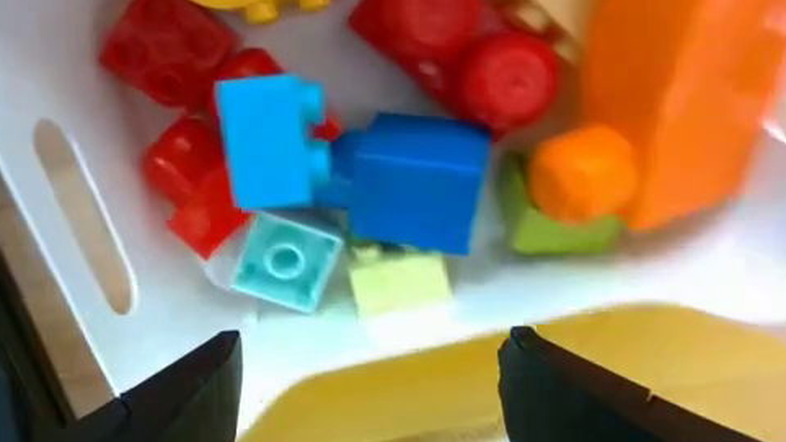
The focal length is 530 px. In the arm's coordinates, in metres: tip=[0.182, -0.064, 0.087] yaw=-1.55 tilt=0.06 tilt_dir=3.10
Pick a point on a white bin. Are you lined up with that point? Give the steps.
White bin: pixel (741, 266)
Spot straight below the gripper: (352, 232)
Offset right in the picture ≈ 0.110 m
Offset up in the picture ≈ -0.001 m
Picture right, in the arm's axes = (cos(yaw), sin(yaw)) = (cos(-1.55), sin(-1.55)) = (0.021, -1.000)
Picture up, in the arm's axes = (-sin(yaw), cos(yaw)) = (1.000, 0.021)
Move = offset right · picture right + offset up · picture up = 0.110 · (0.021, -1.000) + (-0.001) · (1.000, 0.021) = (0.001, -0.110) m
New position = tip + move = (0.182, -0.064) + (0.001, -0.110) = (0.183, -0.174) m
Distance to move = √(0.001² + (-0.110)²) = 0.110 m
Lined up (within 0.02 m)? 0.110 ≥ 0.02, so no
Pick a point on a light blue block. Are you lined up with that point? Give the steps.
Light blue block: pixel (291, 250)
Spot straight below the gripper: (352, 232)
Offset right in the picture ≈ -0.021 m
Offset up in the picture ≈ -0.011 m
Picture right, in the arm's axes = (cos(yaw), sin(yaw)) = (cos(-1.55), sin(-1.55)) = (0.021, -1.000)
Picture up, in the arm's axes = (-sin(yaw), cos(yaw)) = (1.000, 0.021)
Move = offset right · picture right + offset up · picture up = -0.021 · (0.021, -1.000) + (-0.011) · (1.000, 0.021) = (-0.011, 0.021) m
New position = tip + move = (0.182, -0.064) + (-0.011, 0.021) = (0.171, -0.043) m
Distance to move = √((-0.011)² + 0.021²) = 0.024 m
Lined up (within 0.02 m)? 0.024 ≥ 0.02, so no
